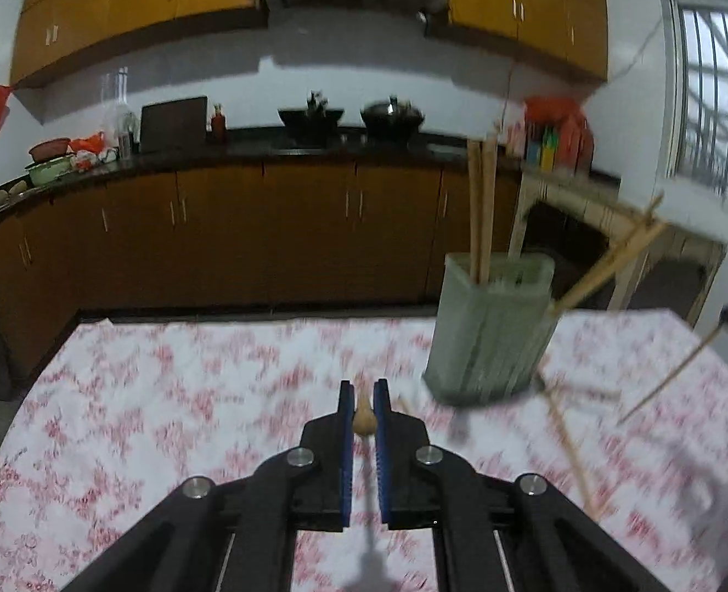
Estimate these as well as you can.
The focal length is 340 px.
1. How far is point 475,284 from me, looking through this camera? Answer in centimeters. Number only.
26.1
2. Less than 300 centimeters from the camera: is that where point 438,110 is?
Yes
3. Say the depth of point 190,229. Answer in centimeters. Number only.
129.4
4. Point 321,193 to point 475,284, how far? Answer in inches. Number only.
46.4
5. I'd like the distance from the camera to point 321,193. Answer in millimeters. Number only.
1334
